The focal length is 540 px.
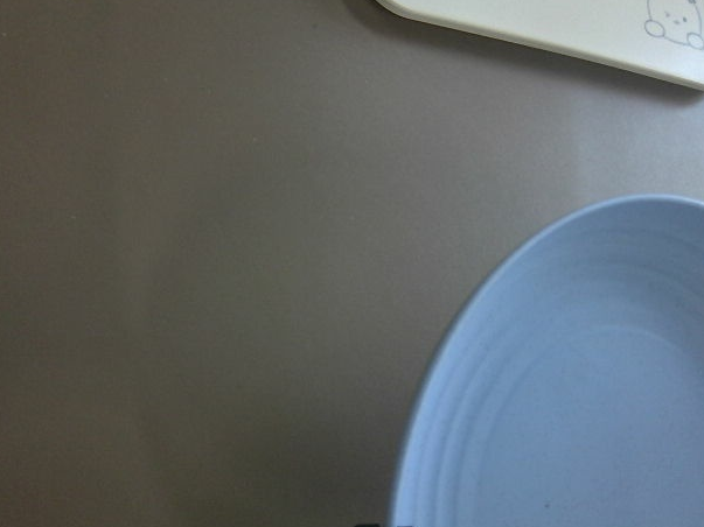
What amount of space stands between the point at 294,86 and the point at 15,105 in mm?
121

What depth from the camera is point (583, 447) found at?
0.639 feet

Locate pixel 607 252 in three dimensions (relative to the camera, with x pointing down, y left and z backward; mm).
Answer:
(-4, -91, -195)

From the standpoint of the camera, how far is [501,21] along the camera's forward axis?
12.50 inches

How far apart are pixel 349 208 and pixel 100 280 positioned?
0.387ft

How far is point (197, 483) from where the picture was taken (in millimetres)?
228

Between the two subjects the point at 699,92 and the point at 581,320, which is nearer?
the point at 581,320

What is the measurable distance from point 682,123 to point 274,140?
28.7 cm

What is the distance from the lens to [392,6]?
0.941 feet

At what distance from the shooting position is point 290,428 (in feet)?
0.806

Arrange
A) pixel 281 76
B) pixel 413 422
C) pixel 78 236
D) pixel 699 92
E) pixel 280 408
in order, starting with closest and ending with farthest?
pixel 413 422
pixel 78 236
pixel 280 408
pixel 281 76
pixel 699 92

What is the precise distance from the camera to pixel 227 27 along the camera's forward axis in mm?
259

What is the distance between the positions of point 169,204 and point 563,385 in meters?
0.176

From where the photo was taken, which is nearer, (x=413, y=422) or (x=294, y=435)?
(x=413, y=422)

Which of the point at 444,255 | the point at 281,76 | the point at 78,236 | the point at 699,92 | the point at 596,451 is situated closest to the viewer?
the point at 596,451

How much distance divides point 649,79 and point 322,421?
310 millimetres

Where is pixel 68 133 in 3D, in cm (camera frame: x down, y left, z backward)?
(-5.5, 11.9, -22.7)

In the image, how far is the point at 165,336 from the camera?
231mm

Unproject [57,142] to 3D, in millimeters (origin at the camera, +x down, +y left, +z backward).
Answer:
(-50, 122, -225)

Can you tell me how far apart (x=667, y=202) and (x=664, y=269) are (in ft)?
0.092

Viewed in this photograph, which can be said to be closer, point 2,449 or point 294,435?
point 2,449

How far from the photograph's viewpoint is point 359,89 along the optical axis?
0.281 m

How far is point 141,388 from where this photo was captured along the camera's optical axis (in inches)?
8.84
